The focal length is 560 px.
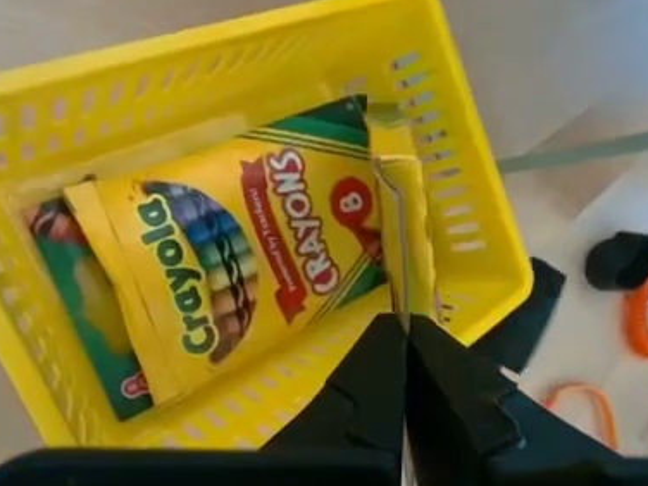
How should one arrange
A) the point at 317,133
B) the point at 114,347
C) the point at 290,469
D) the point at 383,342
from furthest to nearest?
the point at 317,133 > the point at 114,347 > the point at 383,342 > the point at 290,469

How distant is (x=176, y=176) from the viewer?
0.573 feet

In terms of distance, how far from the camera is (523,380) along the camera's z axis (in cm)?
27.0

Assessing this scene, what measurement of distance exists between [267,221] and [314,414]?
0.124 meters

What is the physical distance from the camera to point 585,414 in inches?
11.58

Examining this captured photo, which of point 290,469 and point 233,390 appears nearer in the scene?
point 290,469

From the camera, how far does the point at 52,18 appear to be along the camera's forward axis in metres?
0.166

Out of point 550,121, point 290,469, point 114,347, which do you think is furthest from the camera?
point 550,121

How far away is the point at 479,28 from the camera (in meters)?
0.264

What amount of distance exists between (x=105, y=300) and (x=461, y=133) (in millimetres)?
124

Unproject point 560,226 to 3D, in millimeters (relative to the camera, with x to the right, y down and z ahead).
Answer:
(126, -9, 291)

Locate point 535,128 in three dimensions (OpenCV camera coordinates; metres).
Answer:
(0.109, -0.059, 0.284)

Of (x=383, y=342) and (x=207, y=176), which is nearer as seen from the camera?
(x=383, y=342)

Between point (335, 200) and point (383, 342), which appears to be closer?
point (383, 342)

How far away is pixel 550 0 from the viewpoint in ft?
0.965

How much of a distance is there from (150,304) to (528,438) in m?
0.130

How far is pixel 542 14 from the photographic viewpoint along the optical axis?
0.290m

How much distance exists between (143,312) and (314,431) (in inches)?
4.59

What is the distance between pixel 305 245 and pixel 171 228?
0.046 meters

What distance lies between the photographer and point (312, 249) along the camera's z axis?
0.196 meters

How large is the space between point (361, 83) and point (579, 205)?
0.532 ft

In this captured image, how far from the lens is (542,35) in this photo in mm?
290

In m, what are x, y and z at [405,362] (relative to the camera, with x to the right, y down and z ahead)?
(0.012, 0.018, 0.084)
